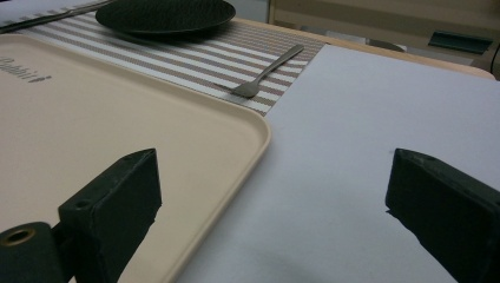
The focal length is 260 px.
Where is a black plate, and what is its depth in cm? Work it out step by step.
Position in the image: (136, 17)
Endpoints: (96, 17), (232, 17)
Size in the image = 232 − 96 = 136 px
Actual size ≈ 19.5 cm
Distance = focal length × actual size / size in the image = 260 × 19.5 / 136 = 37.3 cm
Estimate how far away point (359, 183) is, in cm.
18.2
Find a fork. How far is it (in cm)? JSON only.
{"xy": [247, 90], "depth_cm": 26.7}
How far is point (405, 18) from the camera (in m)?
1.172
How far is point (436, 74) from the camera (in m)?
0.317
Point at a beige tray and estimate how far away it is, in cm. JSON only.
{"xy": [81, 117], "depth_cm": 22.0}
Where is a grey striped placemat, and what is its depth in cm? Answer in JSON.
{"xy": [221, 56], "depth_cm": 32.8}
